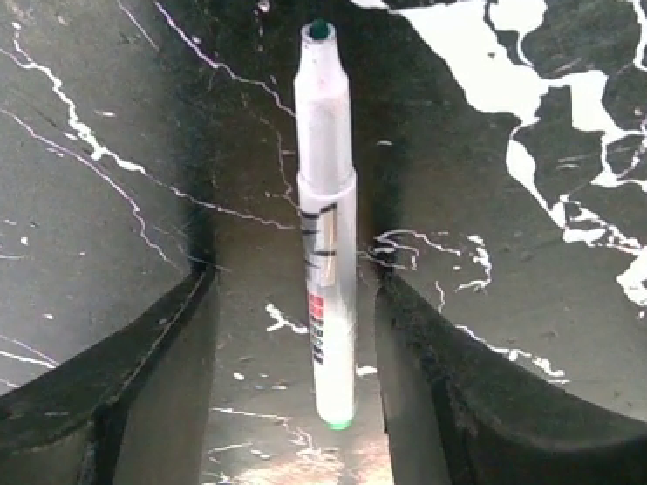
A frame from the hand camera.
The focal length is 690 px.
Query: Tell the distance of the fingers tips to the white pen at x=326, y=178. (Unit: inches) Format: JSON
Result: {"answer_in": 1.7}
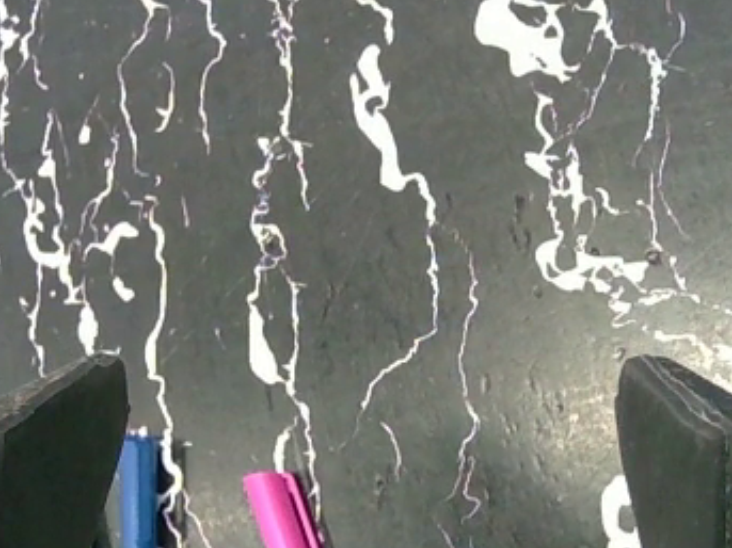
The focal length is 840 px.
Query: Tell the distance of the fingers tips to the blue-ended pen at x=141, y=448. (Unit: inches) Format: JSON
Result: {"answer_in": 5.9}
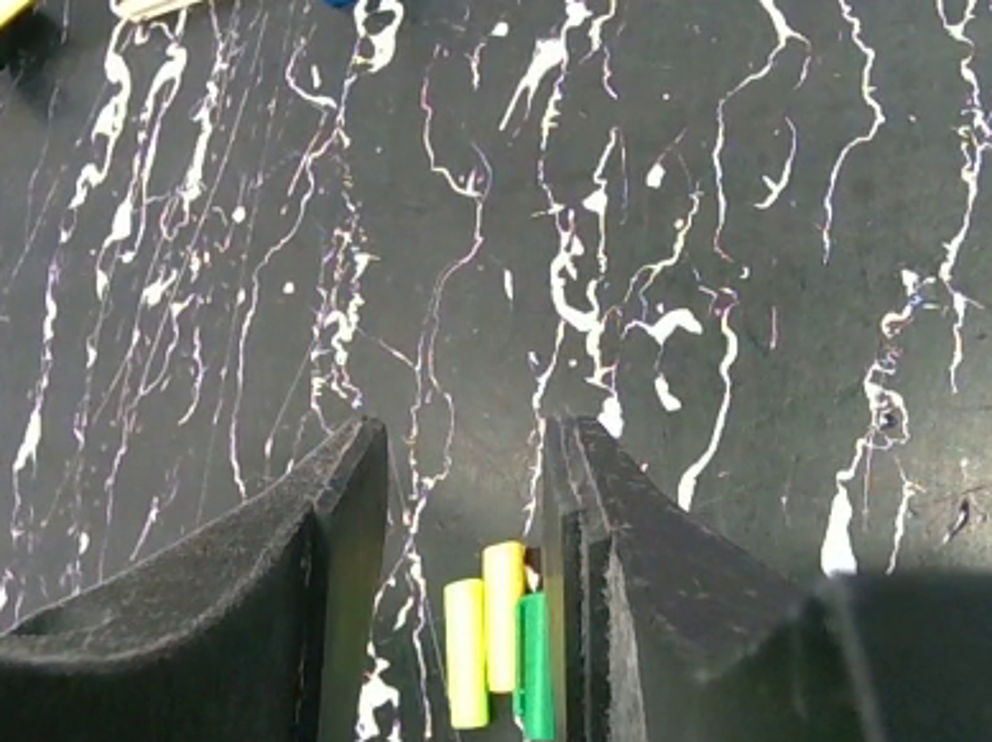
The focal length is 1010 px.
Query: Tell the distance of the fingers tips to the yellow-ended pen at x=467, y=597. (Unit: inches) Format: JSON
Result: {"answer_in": 6.5}
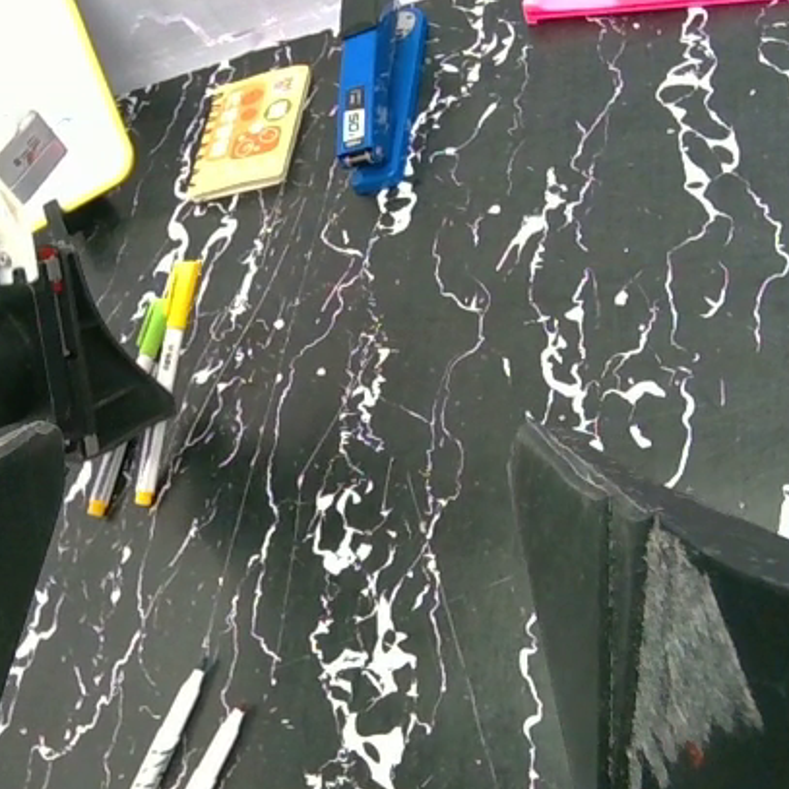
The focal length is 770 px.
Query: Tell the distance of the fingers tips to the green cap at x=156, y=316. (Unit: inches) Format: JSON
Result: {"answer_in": 13.8}
